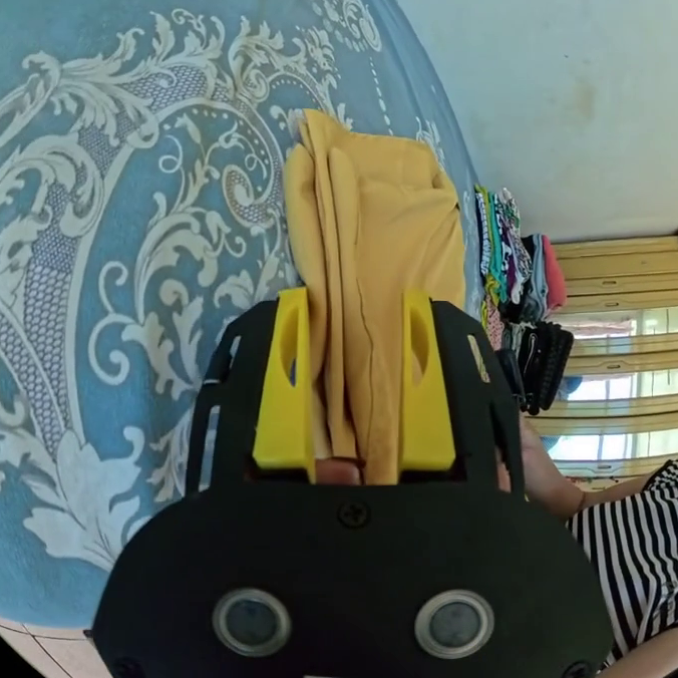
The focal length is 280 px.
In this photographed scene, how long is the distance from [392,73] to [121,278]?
0.502 m

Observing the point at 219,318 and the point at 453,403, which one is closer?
the point at 453,403

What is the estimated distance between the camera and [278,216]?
173mm

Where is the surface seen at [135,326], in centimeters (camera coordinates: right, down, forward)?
(-8.7, -0.3, 10.3)

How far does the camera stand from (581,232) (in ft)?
4.117

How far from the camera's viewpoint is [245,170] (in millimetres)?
147

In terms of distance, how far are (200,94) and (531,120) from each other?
43.35 inches

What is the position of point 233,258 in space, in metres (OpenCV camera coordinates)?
(-0.060, -0.044, 0.146)

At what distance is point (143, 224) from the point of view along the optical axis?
101mm

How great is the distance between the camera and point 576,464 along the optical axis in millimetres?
1309

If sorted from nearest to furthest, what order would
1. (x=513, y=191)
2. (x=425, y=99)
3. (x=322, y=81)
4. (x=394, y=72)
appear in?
(x=322, y=81)
(x=394, y=72)
(x=425, y=99)
(x=513, y=191)

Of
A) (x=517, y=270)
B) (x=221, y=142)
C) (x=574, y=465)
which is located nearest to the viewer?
(x=221, y=142)

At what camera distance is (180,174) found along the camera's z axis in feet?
0.361

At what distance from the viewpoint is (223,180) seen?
0.134 metres

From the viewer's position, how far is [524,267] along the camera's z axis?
81.0 cm

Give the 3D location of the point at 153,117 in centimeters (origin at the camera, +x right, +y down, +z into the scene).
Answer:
(-9.6, -10.5, 9.3)

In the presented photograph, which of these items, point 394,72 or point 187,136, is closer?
point 187,136

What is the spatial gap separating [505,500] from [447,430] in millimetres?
25

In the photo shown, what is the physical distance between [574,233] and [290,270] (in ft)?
6.406

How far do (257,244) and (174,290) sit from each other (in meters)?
0.061

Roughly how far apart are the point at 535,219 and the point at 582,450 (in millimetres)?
1472

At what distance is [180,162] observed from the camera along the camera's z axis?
0.109 meters

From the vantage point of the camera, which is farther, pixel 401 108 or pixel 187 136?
pixel 401 108
